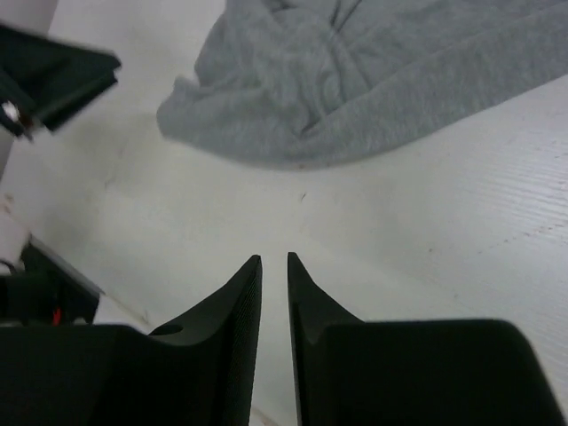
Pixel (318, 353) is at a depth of 0.039 meters.
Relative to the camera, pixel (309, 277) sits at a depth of 0.115 meters.
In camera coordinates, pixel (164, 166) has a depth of 0.379 meters.
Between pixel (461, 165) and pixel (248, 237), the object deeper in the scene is pixel (248, 237).
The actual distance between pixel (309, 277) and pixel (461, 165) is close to 0.173 meters.
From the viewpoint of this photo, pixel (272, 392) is 0.285 meters away.
